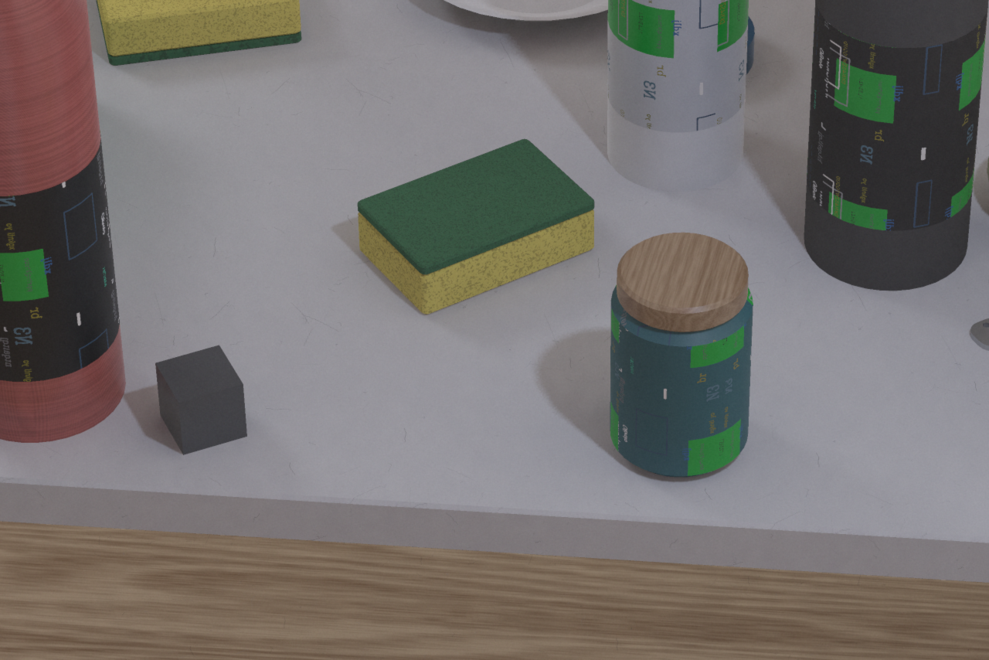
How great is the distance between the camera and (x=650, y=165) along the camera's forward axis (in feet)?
6.443

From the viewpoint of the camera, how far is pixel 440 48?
2084mm

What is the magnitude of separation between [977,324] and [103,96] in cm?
52.5

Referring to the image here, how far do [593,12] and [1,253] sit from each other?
0.469m

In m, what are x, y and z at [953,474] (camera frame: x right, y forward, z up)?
(0.229, 1.783, -0.072)

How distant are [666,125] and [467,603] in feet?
3.786

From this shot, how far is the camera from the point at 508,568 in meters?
3.073

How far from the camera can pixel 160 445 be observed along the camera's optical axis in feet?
5.936

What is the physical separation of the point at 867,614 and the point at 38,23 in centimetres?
149.9

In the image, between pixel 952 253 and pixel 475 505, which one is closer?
pixel 475 505

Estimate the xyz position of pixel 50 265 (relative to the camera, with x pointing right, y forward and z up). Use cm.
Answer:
(-21.6, 174.7, 3.1)

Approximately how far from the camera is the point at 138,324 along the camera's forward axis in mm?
1886

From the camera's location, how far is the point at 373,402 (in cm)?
183.4

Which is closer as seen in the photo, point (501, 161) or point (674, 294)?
point (674, 294)

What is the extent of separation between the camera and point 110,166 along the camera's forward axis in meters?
1.997

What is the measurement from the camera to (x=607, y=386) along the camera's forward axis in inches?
72.46

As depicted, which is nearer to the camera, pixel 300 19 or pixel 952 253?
pixel 952 253
